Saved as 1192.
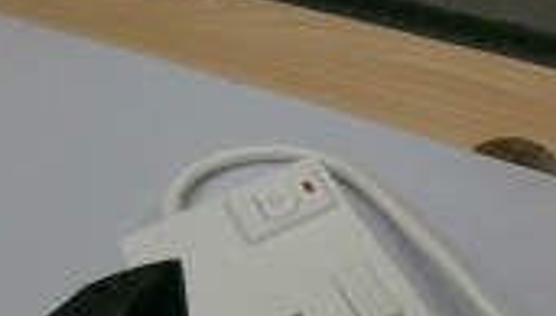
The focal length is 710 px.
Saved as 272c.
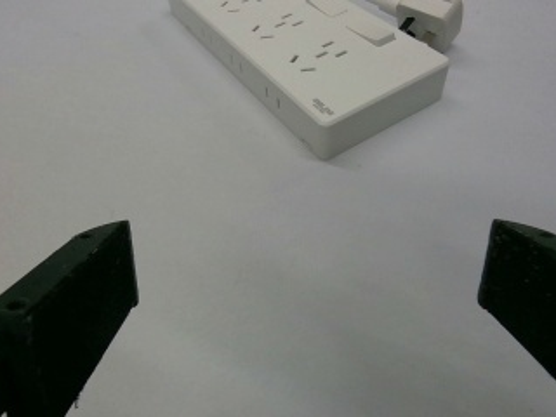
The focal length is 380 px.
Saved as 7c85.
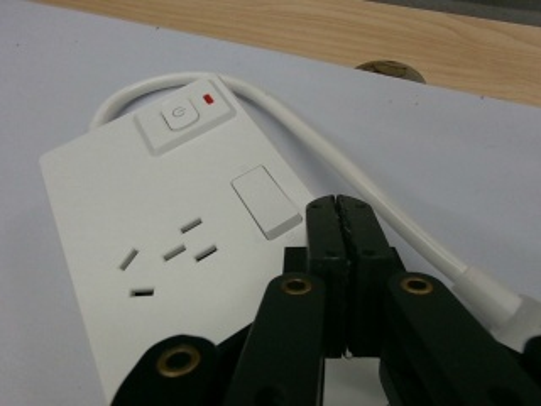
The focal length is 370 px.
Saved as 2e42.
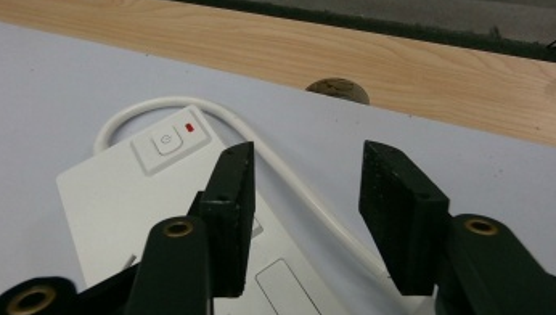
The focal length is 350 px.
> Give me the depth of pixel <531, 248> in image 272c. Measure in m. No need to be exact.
0.08 m
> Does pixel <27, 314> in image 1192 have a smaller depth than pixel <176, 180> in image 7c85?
no
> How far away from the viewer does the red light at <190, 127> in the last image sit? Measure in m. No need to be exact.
0.19 m
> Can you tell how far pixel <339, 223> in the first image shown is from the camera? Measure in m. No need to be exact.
0.27 m
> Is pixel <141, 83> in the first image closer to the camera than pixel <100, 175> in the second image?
no
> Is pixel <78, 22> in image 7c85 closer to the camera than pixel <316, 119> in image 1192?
yes
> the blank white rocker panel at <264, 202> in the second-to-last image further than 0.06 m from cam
yes
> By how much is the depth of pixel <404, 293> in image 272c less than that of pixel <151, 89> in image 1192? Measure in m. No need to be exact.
0.24 m
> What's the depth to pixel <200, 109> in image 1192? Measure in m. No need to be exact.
0.38 m
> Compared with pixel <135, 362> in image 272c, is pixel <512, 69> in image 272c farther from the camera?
yes
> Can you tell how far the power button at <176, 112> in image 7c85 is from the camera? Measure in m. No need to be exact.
0.16 m
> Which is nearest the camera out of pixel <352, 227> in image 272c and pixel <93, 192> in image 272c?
pixel <352, 227> in image 272c
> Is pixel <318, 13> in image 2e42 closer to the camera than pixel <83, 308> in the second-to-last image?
no
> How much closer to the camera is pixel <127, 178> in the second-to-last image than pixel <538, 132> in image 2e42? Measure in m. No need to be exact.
0.08 m
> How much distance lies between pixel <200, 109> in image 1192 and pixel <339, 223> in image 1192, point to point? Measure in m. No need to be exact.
0.13 m
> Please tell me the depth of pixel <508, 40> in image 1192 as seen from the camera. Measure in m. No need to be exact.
1.41 m
